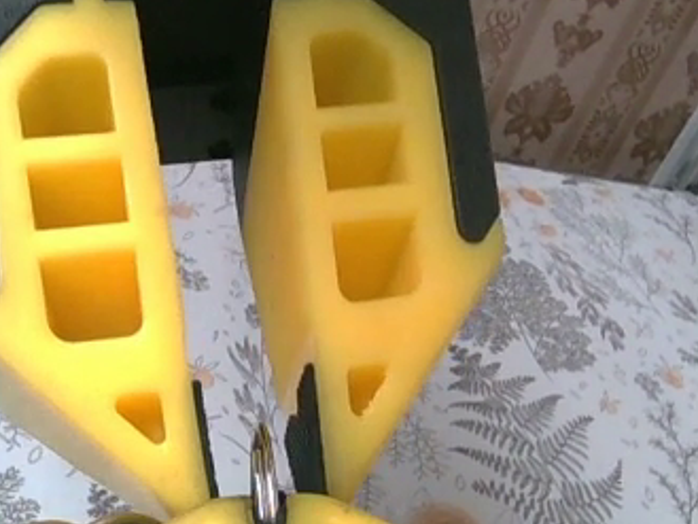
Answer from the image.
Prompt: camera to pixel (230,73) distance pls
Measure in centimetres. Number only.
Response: 14.3

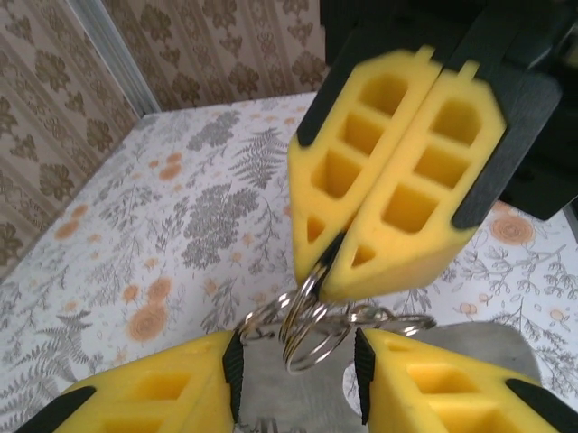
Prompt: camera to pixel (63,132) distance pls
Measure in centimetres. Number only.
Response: 63.5

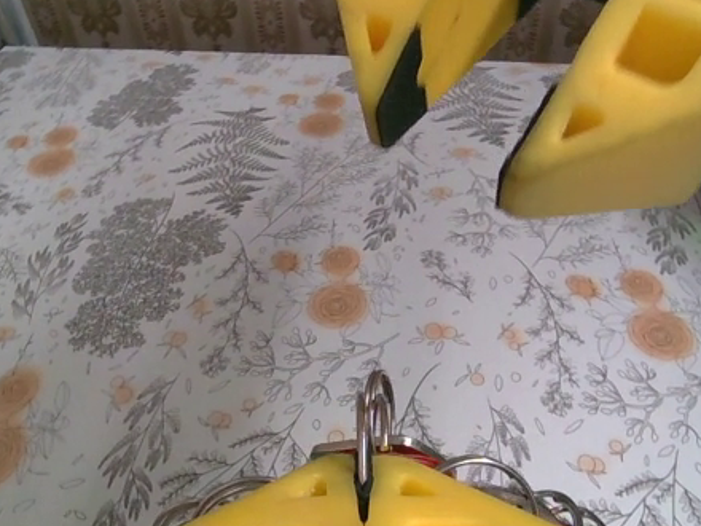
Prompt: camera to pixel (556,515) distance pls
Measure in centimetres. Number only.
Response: 30.3

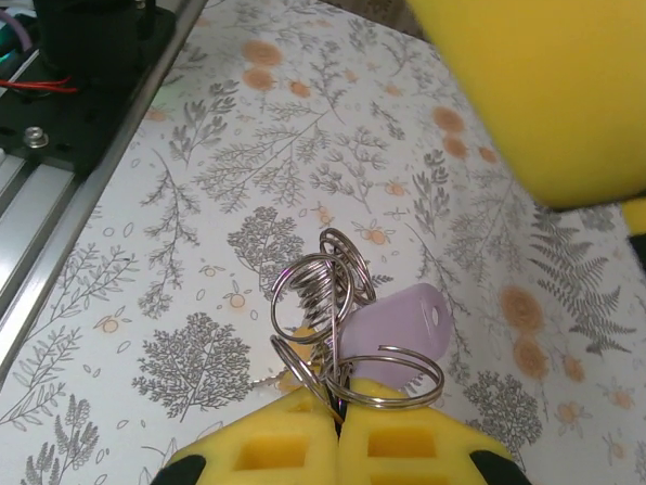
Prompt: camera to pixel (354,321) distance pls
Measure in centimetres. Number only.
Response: 10.6

